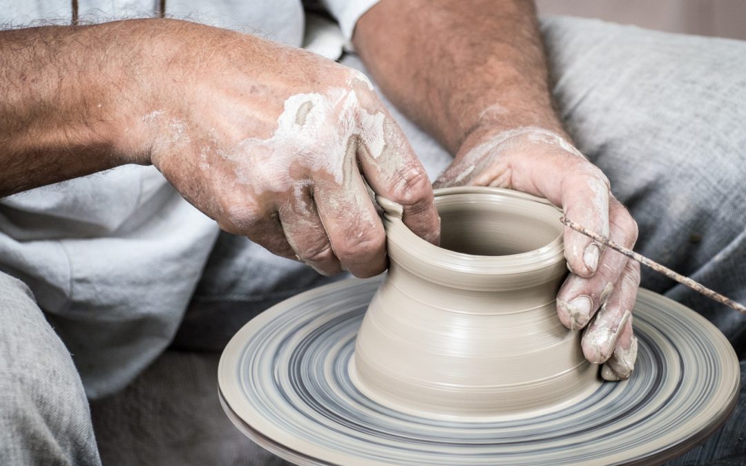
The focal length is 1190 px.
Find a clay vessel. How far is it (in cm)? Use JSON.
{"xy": [473, 313], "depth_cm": 71.4}
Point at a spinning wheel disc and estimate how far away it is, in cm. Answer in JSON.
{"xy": [360, 430], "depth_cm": 69.9}
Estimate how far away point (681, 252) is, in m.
0.933
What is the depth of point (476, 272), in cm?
69.8
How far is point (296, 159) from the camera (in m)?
0.700
